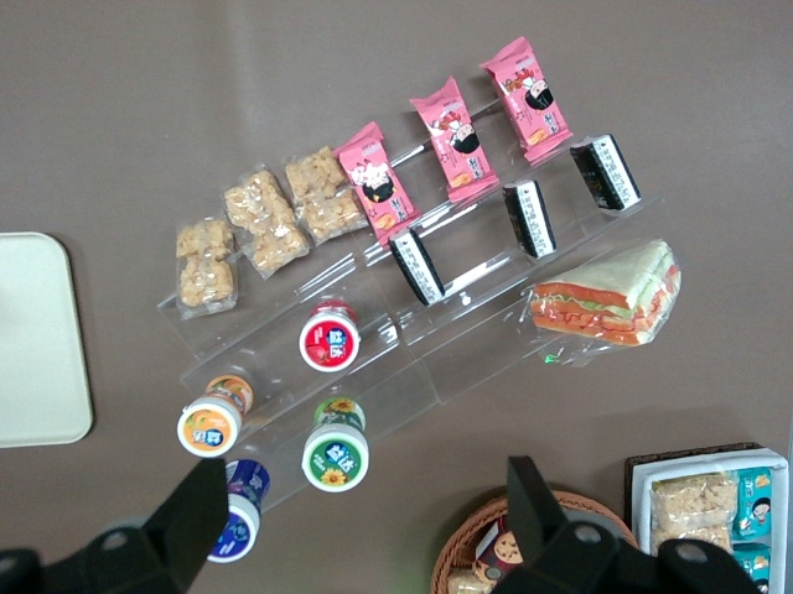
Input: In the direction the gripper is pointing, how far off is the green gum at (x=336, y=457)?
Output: Still 22.7 cm.
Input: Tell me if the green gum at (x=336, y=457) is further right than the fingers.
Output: No.
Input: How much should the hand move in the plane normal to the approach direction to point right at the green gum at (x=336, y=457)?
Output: Move 4.6 cm left and 10.9 cm down.
